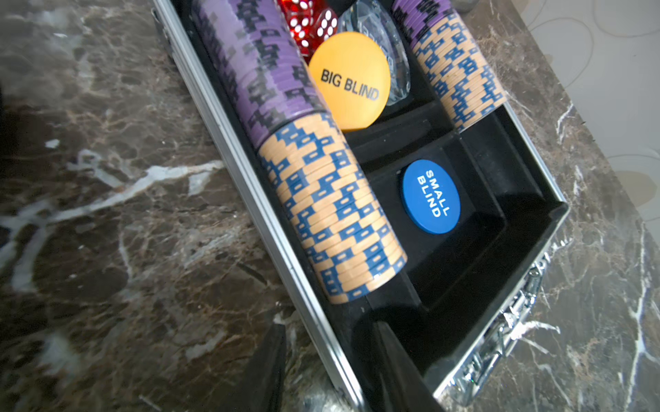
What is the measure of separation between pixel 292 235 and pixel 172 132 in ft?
0.264

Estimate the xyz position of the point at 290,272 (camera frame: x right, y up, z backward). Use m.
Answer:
(-0.014, -0.023, -0.087)

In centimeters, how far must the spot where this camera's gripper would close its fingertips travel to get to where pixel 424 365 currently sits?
4.2

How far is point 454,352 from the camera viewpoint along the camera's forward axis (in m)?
0.096

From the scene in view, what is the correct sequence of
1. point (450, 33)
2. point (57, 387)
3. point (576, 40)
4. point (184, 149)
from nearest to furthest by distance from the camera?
point (57, 387), point (184, 149), point (450, 33), point (576, 40)

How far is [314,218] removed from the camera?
0.089 metres

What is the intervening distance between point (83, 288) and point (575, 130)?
0.475 meters

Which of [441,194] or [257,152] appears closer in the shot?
[257,152]

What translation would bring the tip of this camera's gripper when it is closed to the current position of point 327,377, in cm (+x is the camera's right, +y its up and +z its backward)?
(0.0, -2.6, -1.5)

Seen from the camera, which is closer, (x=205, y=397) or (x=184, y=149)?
(x=205, y=397)

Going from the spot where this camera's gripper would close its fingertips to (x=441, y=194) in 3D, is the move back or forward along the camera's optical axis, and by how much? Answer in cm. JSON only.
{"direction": "forward", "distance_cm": 6.3}

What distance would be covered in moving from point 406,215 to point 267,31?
0.116 m

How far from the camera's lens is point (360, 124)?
13.9 centimetres

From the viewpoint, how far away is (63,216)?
91 millimetres

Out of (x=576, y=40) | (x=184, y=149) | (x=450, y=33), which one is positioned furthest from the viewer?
(x=576, y=40)

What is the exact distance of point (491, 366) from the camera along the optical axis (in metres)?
0.138

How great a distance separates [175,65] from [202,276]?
105 millimetres

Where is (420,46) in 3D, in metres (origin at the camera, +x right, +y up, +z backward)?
(0.068, 0.109, -0.167)

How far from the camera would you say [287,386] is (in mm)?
103

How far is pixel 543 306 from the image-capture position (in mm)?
183

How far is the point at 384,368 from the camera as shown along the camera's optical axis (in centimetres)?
7.8

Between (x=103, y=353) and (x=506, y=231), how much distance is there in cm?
22.2

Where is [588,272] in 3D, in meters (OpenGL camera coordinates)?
(0.249, -0.060, -0.220)

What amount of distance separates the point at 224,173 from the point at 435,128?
0.151 m

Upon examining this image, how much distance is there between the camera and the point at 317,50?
12.6cm

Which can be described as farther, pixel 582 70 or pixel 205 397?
pixel 582 70

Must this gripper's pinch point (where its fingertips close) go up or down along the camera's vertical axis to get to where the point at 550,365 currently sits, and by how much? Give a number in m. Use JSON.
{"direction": "down", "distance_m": 0.059}
